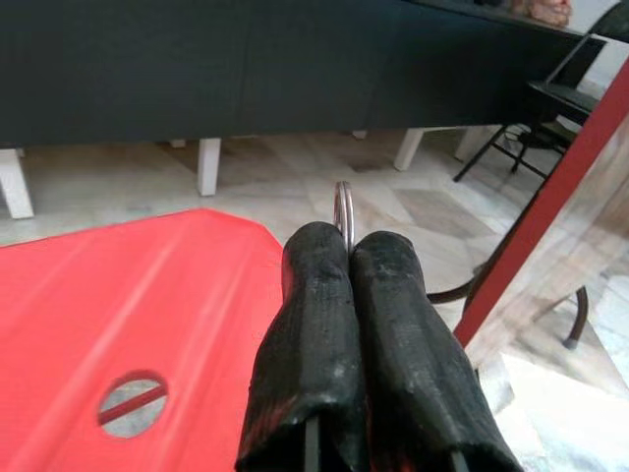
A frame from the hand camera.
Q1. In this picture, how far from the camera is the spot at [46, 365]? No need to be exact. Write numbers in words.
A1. nineteen centimetres

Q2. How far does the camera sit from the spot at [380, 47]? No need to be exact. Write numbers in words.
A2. ninety-six centimetres

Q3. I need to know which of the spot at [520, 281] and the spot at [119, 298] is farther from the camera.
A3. the spot at [520, 281]

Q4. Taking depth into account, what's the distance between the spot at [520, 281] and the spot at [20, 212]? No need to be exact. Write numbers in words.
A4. ninety-four centimetres

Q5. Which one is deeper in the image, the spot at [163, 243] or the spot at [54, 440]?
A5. the spot at [163, 243]

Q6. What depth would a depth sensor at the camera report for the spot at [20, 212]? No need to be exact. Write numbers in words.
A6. eighty-four centimetres

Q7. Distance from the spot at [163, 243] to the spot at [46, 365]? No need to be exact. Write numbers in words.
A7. ten centimetres

